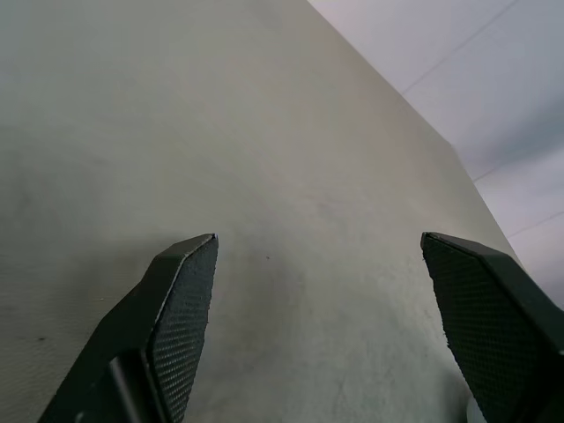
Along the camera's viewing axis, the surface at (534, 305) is 6.2cm out.
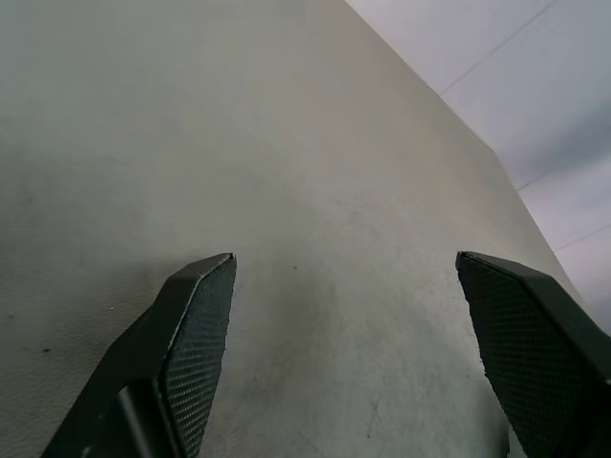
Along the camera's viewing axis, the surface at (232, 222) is 14.0cm out.
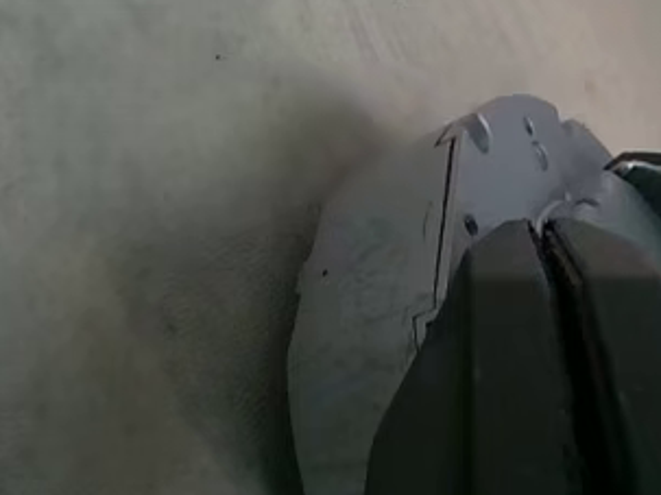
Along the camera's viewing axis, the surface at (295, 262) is 14.2cm out.
